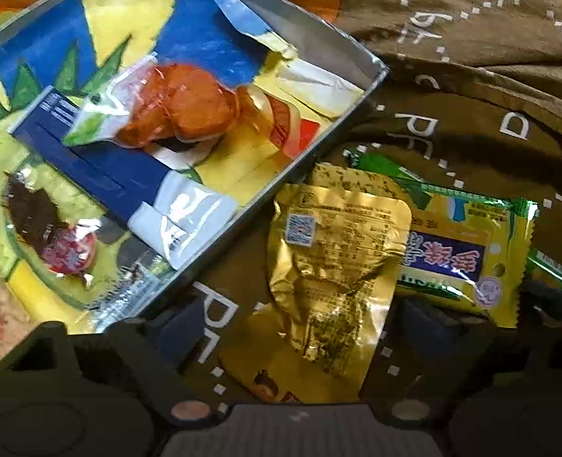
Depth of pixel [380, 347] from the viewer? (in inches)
Close to 6 in.

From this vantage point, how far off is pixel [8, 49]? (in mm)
Estimated at 216 mm.

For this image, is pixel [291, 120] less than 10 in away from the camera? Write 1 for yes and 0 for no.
1

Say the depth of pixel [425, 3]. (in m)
The depth is 0.20 m.

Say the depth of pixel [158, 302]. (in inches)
That's 6 in.

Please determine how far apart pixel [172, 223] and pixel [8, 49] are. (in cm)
roughly 22 cm

